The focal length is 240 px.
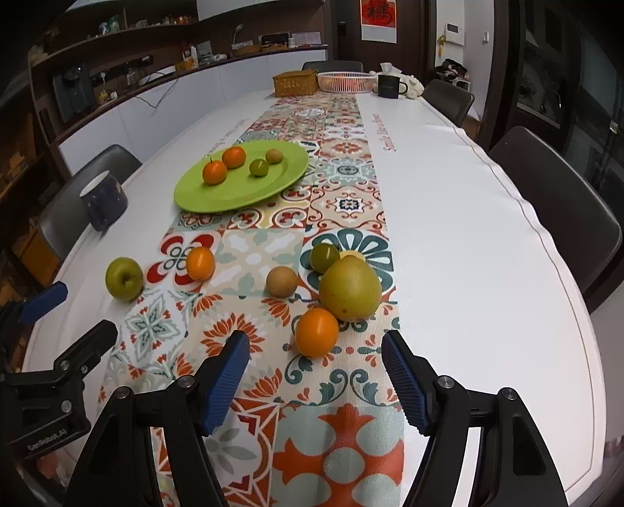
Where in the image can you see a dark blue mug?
[103,201]

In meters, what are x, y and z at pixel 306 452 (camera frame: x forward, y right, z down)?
(0.132, -0.007, 0.129)

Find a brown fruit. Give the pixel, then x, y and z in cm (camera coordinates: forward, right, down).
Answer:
(282, 281), at (20.0, -2.8, 1.1)

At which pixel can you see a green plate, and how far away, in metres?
(195, 199), 0.309 metres

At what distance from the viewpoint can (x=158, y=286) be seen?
0.762 ft

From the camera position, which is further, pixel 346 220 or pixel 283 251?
pixel 346 220

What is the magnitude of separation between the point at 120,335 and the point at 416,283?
317 millimetres

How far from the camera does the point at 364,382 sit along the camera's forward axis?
0.537ft

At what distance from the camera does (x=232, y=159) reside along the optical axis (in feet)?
1.155

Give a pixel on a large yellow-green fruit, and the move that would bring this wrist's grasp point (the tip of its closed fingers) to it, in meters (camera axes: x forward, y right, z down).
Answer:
(350, 290), offset (0.037, 0.023, -0.021)

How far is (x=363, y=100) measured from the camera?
0.688 m

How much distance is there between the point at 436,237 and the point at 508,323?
5.06 inches

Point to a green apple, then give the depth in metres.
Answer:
(124, 278), 0.199 metres

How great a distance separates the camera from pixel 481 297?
0.199 metres

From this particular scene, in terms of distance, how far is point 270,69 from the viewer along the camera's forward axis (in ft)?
4.676

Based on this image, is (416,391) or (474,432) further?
(474,432)

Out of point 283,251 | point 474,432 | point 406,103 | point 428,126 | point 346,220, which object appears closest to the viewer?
point 474,432

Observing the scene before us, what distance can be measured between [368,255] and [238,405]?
18.3 cm

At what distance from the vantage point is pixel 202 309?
0.691 feet

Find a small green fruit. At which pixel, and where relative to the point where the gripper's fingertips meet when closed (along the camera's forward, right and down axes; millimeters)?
(325, 257), offset (84, 7, -47)

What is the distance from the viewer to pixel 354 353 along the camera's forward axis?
179 millimetres

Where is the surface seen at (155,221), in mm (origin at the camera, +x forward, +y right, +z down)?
(310, -250, -73)

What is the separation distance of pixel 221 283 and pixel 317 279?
0.096 meters
